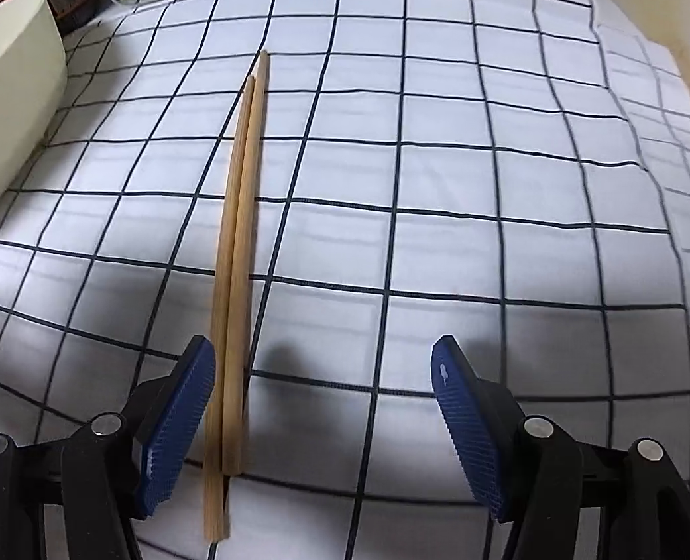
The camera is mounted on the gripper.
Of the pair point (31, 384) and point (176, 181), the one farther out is point (176, 181).
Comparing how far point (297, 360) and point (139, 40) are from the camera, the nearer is point (297, 360).
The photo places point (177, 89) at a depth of 22.1 cm.
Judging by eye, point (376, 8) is 22.9 cm from the camera.
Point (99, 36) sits 25.3 cm from the camera.
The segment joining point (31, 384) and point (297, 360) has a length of 12.8 cm.
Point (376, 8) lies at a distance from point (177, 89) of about 14.3 cm.
